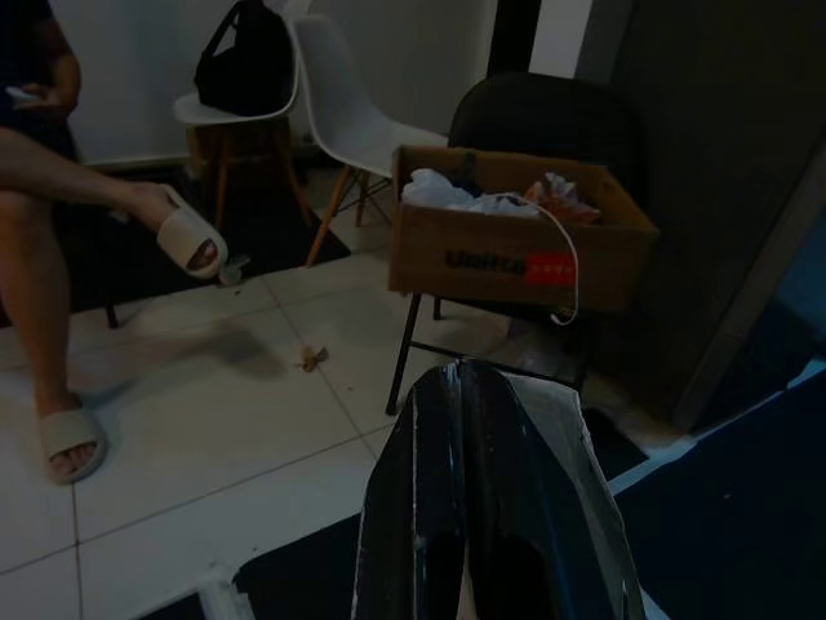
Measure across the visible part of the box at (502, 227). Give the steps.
Real size ≈ 43.2 cm
Opposite edges: (394, 217), (653, 242)
Size in pixels = √((653 − 394)² + (242 − 217)²) = 260 px
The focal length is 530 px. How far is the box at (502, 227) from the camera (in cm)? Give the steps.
Depth = focal length × real size ÷ size in pixels = 530 × 43.2 ÷ 260 = 88.1 cm
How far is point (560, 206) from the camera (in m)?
0.940
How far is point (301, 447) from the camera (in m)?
1.116
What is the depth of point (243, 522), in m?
0.961
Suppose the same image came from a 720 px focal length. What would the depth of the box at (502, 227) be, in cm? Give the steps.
Depth = focal length × real size ÷ size in pixels = 720 × 43.2 ÷ 260 = 119.6 cm
